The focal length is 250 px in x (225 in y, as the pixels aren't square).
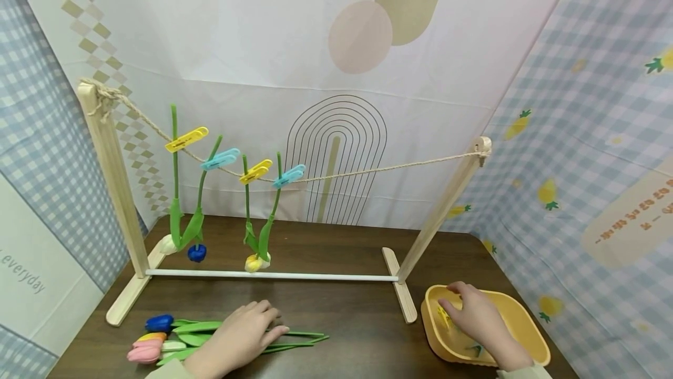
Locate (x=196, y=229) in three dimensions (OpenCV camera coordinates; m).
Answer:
(-0.240, 0.076, 0.438)

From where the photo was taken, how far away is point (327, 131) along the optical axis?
58.6 cm

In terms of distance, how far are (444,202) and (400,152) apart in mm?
236

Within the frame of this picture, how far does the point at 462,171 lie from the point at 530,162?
0.451 metres

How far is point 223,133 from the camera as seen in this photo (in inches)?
19.91

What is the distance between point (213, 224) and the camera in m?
0.730

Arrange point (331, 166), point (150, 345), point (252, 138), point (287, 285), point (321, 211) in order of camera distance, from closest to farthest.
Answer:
point (150, 345)
point (252, 138)
point (287, 285)
point (331, 166)
point (321, 211)

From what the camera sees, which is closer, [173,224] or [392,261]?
[173,224]

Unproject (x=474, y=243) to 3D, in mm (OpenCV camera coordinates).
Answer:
(463, 195, 828)

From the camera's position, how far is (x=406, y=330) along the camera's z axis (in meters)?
0.557

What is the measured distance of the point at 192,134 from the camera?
0.312 metres

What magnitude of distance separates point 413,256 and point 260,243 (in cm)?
32.8

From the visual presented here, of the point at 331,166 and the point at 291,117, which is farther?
the point at 331,166

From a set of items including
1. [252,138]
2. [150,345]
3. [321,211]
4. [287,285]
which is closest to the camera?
[150,345]

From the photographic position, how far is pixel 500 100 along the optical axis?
55.3 centimetres

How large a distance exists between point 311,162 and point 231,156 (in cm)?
32.2

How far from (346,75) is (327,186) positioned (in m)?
0.317

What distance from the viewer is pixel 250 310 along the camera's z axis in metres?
0.445

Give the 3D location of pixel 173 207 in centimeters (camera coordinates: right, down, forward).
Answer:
(-26.0, 3.2, 40.5)

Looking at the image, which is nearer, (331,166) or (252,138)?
(252,138)

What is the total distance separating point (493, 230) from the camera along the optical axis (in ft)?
2.591

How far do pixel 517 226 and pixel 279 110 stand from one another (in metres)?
0.709

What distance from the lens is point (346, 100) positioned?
20.99 inches
